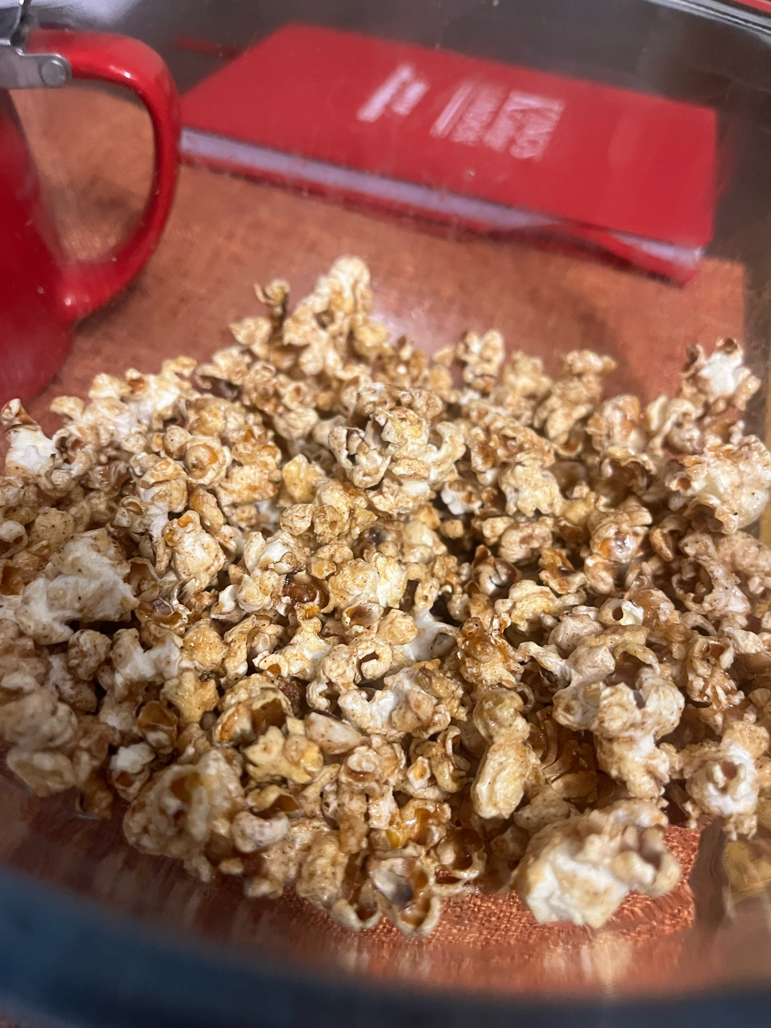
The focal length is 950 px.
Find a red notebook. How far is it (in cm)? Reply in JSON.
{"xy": [461, 144], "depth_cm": 36.6}
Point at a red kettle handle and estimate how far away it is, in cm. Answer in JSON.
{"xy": [166, 133], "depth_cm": 30.1}
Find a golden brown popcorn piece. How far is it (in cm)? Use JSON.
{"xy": [595, 863], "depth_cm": 21.5}
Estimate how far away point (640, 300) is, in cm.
36.3
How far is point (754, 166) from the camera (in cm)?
32.9
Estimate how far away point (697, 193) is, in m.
0.350
